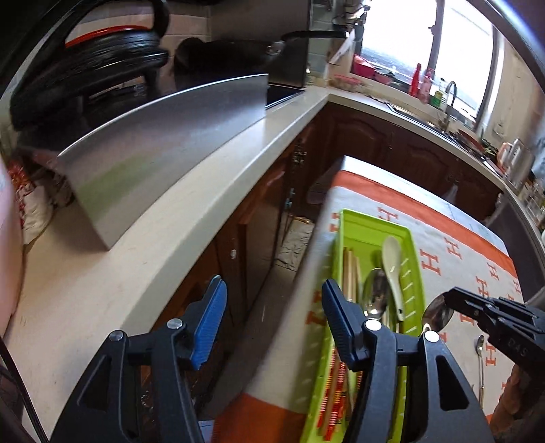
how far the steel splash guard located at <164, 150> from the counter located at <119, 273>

Just about 11.2 centimeters.

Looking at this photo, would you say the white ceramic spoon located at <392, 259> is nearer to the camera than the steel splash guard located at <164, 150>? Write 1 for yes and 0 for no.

0

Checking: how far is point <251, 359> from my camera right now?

It's about 66.7 centimeters away.

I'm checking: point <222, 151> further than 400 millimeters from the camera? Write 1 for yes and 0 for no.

0

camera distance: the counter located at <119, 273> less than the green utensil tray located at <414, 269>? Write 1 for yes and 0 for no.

1

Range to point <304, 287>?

24.0 centimeters from the camera.

